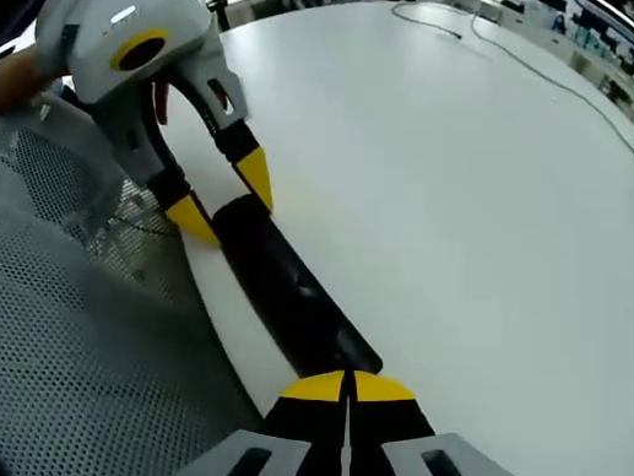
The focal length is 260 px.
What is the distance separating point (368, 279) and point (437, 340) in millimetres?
58

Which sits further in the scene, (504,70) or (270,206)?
(504,70)

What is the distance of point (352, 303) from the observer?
0.153m

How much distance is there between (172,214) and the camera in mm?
152

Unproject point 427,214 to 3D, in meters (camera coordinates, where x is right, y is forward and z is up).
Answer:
(0.080, 0.177, 0.018)

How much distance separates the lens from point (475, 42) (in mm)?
391

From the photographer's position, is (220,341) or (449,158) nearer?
(220,341)

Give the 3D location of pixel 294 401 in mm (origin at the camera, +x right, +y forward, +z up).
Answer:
(-9, 73, -54)

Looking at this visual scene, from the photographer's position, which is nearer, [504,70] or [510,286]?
[510,286]

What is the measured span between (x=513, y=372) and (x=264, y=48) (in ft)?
1.885

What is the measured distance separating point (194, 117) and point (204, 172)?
123 millimetres

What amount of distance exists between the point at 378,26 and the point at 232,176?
1.673 ft

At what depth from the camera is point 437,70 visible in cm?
29.4

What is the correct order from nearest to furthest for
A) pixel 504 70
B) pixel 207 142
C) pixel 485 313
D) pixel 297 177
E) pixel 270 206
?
pixel 485 313, pixel 270 206, pixel 297 177, pixel 207 142, pixel 504 70

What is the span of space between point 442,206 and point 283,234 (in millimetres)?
119

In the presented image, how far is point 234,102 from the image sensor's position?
0.138 m

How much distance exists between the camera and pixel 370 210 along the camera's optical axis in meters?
0.183

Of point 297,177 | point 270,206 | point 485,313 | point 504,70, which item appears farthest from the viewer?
point 504,70

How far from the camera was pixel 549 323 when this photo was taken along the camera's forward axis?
12.2 centimetres

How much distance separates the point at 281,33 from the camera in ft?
1.438

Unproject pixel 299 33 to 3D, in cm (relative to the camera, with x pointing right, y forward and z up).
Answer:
(-5.0, 42.1, 42.9)

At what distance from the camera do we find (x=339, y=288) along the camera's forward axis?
0.518ft

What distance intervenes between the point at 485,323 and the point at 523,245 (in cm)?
7.5
